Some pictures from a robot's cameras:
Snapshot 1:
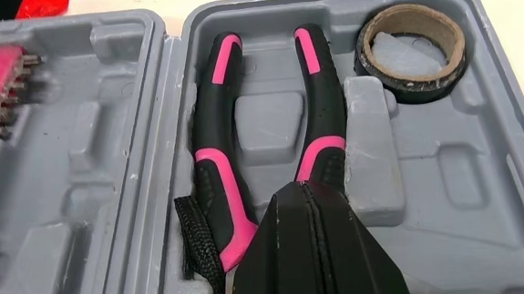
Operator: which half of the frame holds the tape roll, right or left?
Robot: right
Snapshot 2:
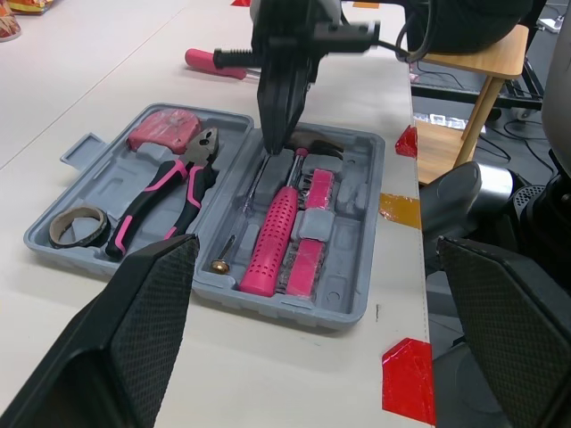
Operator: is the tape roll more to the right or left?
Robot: left
